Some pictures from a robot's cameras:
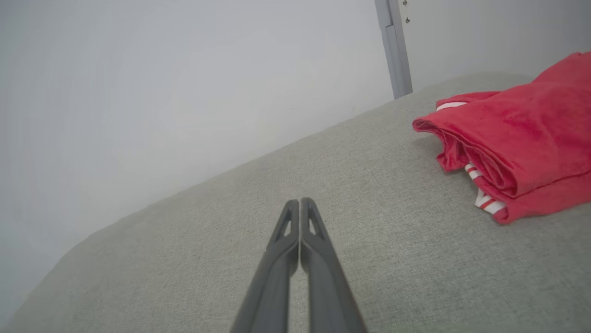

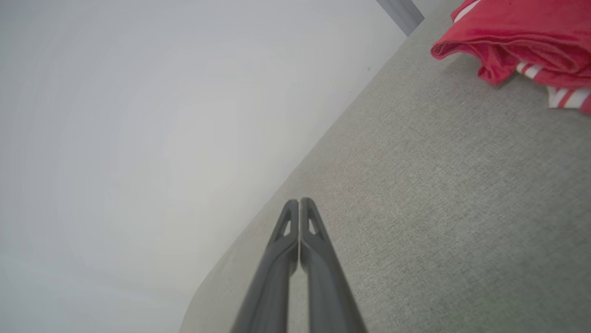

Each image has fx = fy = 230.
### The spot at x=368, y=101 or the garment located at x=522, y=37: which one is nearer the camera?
the garment located at x=522, y=37

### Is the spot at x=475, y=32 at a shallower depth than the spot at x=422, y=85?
yes

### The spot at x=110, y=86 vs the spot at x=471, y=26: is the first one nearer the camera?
no

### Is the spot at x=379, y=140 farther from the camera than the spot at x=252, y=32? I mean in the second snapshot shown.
no

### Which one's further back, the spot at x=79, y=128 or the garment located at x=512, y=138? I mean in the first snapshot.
the spot at x=79, y=128

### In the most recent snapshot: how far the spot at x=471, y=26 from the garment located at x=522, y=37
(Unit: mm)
45 mm

